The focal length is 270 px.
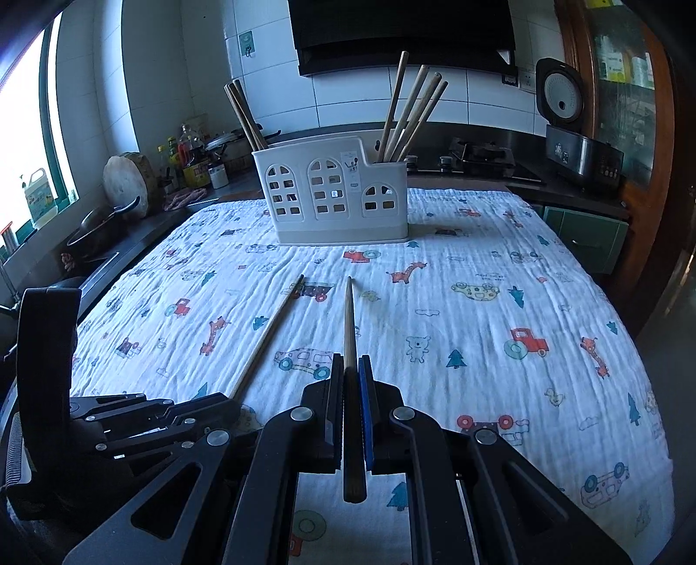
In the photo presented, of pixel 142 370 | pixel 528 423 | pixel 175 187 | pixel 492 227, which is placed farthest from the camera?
pixel 175 187

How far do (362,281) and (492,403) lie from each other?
6.95 inches

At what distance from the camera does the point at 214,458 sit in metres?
0.056

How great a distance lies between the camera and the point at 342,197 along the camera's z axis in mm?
315

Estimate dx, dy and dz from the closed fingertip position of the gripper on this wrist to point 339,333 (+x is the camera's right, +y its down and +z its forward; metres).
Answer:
(-0.007, -0.004, 0.101)

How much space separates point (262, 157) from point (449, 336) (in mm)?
296

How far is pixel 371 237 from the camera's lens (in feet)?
1.132

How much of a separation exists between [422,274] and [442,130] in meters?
0.982

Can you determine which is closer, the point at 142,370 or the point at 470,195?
the point at 142,370

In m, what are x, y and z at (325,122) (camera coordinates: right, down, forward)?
(-0.096, -0.766, 1.004)

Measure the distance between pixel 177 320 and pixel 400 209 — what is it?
0.304 metres

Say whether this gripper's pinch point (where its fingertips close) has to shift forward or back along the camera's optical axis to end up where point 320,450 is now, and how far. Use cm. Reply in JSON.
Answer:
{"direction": "back", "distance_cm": 6.3}

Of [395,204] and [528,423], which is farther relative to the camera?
[395,204]

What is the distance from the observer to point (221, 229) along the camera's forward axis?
0.478m

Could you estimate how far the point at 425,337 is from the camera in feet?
0.705

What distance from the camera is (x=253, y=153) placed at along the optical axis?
29.2cm

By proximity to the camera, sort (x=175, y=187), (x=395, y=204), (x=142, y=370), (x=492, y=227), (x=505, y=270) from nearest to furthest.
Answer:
1. (x=142, y=370)
2. (x=505, y=270)
3. (x=395, y=204)
4. (x=492, y=227)
5. (x=175, y=187)

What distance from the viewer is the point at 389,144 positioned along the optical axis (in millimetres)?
267

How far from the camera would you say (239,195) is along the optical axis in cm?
66.6

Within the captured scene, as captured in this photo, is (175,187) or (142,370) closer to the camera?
(142,370)

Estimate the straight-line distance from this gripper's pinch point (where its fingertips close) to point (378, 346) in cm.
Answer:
8.8

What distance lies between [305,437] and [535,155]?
134.8 cm

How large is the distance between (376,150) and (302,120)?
0.944 metres

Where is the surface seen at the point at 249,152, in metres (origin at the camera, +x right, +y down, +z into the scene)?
(-0.422, -0.619, 0.981)

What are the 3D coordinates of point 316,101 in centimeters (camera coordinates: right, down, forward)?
(-13.5, -85.1, 93.8)

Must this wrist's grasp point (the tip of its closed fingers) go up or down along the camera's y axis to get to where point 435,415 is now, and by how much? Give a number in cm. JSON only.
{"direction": "down", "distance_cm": 4.4}

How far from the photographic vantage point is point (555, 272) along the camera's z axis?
260mm
